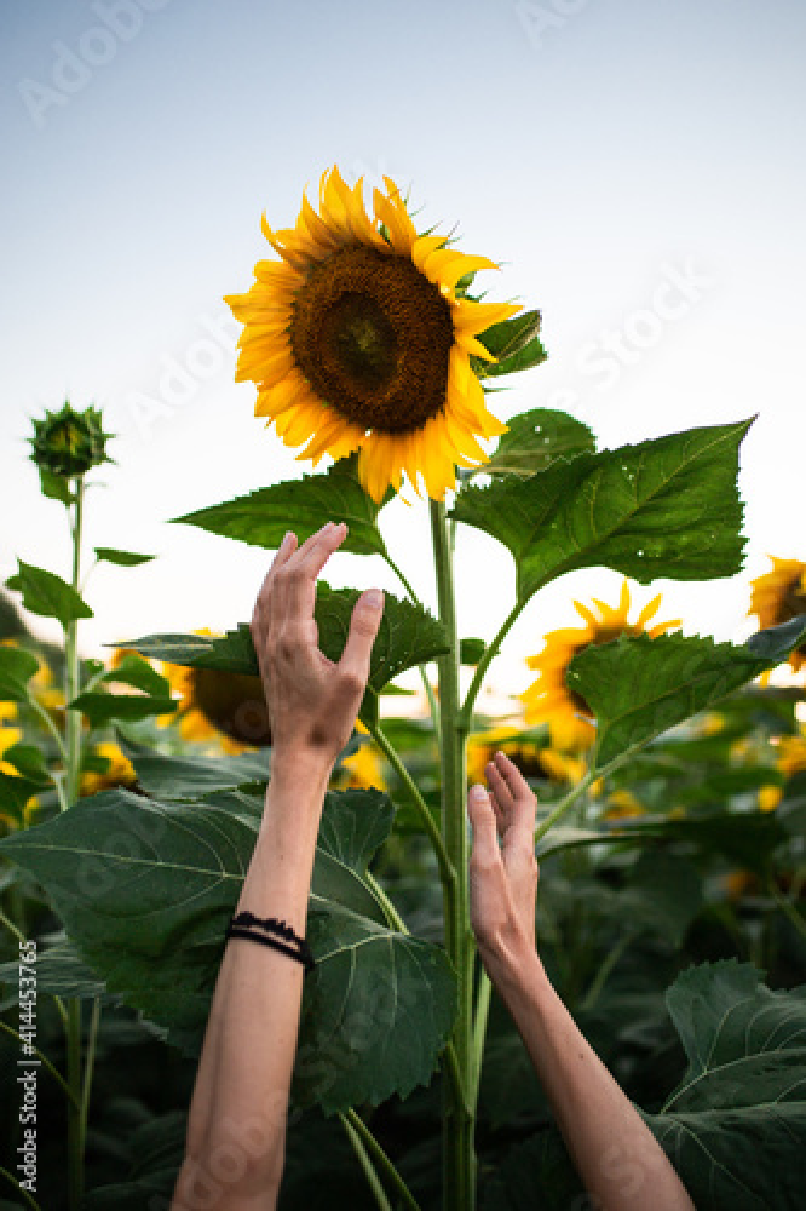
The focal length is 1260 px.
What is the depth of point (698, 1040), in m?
0.968
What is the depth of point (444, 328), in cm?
94.1
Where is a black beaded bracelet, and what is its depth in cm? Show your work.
Location: (272, 936)
Edge pixels: (233, 919), (313, 957)
Apparent size = sqrt((313 - 233)^2 + (957 - 919)^2) = 89 px
Actual size ≈ 5.3 cm
Distance = focal length * actual size / apparent size = 1260 * 5.3 / 89 = 75.0 cm
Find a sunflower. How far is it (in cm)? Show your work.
Location: (369, 340)
Edge pixels: (306, 197), (439, 500)
Apparent size = sqrt((439 - 306)^2 + (500 - 197)^2) = 331 px
Actual size ≈ 26.2 cm
Distance = focal length * actual size / apparent size = 1260 * 26.2 / 331 = 99.7 cm
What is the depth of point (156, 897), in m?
0.820
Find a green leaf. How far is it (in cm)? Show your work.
Location: (332, 623)
Edge pixels: (119, 645), (444, 638)
Apparent size = sqrt((444 - 119)^2 + (645 - 638)^2) = 325 px
Actual size ≈ 22.8 cm
Distance = focal length * actual size / apparent size = 1260 * 22.8 / 325 = 88.4 cm
